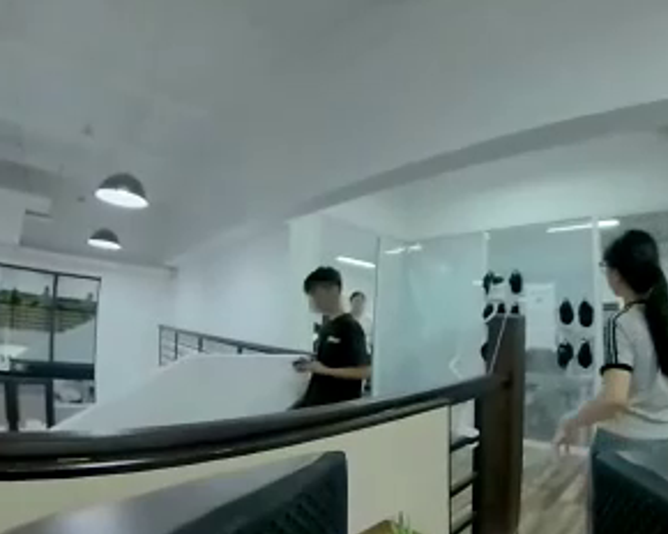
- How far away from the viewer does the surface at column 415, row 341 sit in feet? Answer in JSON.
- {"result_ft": 13.4}
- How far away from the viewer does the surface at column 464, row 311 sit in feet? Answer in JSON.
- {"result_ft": 12.0}
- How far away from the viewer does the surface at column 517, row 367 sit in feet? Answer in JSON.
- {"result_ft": 4.4}
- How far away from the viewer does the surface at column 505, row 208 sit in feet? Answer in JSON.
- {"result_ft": 11.1}
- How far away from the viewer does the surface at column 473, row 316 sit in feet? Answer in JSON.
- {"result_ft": 11.6}
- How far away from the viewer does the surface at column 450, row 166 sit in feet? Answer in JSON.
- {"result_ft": 6.2}
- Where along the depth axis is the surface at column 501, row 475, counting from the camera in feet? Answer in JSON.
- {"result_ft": 4.0}
